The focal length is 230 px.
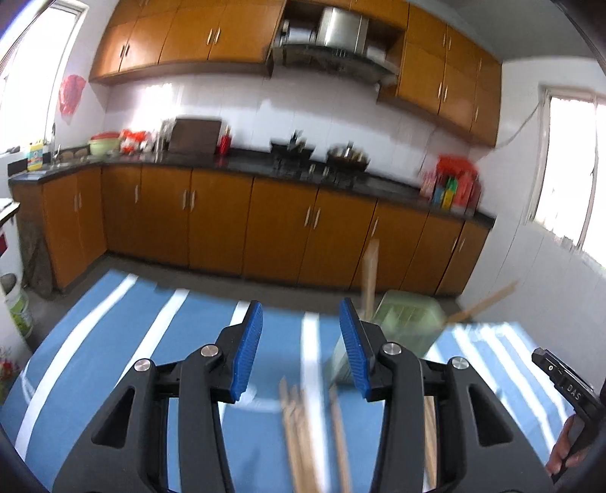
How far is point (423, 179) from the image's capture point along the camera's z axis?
6.169ft

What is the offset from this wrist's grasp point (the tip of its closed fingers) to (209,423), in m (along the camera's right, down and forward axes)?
(-0.025, 0.012, -0.085)

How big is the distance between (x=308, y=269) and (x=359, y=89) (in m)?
1.475

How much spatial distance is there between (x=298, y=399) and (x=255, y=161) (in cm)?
154.3

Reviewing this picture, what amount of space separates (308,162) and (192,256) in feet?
3.280

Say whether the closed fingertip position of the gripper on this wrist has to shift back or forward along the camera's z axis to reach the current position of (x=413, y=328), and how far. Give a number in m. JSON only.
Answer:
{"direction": "forward", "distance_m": 0.120}

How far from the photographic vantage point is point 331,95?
156.3 centimetres

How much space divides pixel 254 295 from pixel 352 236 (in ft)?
2.383

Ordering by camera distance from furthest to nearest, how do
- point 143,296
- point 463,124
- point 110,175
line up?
point 463,124
point 110,175
point 143,296

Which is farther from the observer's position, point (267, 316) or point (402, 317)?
point (267, 316)

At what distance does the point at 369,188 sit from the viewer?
1.476 metres

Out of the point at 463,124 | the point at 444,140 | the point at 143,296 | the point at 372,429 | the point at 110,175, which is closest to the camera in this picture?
the point at 372,429

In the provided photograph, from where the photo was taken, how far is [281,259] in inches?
58.69

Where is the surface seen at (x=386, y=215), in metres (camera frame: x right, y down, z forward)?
(0.530, -0.194, 1.412)

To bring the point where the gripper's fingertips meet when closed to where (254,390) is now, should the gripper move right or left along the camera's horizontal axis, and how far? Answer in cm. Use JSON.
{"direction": "left", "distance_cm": 6.7}

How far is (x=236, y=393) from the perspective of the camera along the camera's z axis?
2.53 inches

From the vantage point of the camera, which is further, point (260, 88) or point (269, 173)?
point (260, 88)

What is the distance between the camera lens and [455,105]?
4.199ft

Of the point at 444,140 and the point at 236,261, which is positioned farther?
the point at 444,140

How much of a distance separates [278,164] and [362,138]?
762 millimetres

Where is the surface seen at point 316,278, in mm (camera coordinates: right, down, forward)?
(92, 218, 1575)

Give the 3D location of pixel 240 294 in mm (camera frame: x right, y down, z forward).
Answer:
(-390, 305, 1413)

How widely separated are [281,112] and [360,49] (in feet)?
2.593

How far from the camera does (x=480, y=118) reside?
131.5 centimetres

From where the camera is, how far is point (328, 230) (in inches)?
56.22

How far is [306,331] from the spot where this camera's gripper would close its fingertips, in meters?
0.305

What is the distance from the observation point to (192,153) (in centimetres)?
154.8
